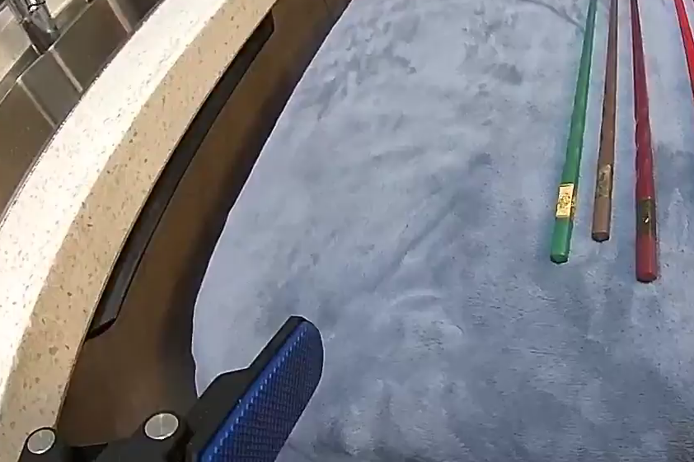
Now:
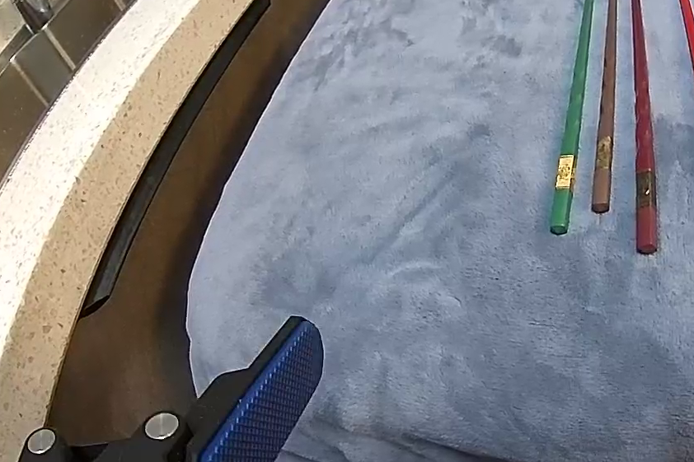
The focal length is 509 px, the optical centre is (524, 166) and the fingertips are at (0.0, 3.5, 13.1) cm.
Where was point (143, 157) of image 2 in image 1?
[148, 183]
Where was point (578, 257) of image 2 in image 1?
[578, 285]
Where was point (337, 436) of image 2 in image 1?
[341, 461]
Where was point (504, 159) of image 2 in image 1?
[506, 188]
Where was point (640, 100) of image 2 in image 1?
[641, 127]
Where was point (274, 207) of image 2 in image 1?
[277, 234]
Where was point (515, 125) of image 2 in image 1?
[516, 153]
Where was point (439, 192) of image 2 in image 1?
[441, 221]
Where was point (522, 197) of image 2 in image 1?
[522, 226]
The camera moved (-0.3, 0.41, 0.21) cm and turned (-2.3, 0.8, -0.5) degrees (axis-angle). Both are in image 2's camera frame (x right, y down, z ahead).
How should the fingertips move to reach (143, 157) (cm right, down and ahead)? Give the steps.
Same point in image 1: (148, 183)
Lens distortion: too large to triangulate
Depth ≈ 24.6 cm
Right of the camera ≈ -23.3 cm
Down from the camera ≈ -0.5 cm
From the fingertips = (right, down, depth) - fingertips = (-23.3, -0.5, 24.6) - (0.0, 3.5, 13.1) = (-23.3, -4.0, 11.5) cm
Would closing now pinch that exact spot? no
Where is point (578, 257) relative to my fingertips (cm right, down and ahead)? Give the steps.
Same point in image 1: (578, 285)
Lens distortion: small
Without the rotation = (578, 285) rotated by (2.3, -0.8, 0.5) degrees = (569, 264)
Disparity in x = 569 - 578 = -9 px, too small to triangulate
Depth ≈ 21.0 cm
Right of the camera = (x - centre x) · depth / focal length = (578 - 524) · 21.0 / 509 = 2.2 cm
Down from the camera = (y - centre y) · depth / focal length = (257 - 166) · 21.0 / 509 = 3.8 cm
From the fingertips = (right, down, depth) - fingertips = (2.2, 3.8, 21.0) - (0.0, 3.5, 13.1) = (2.2, 0.3, 7.9) cm
Would closing now pinch that exact spot? no
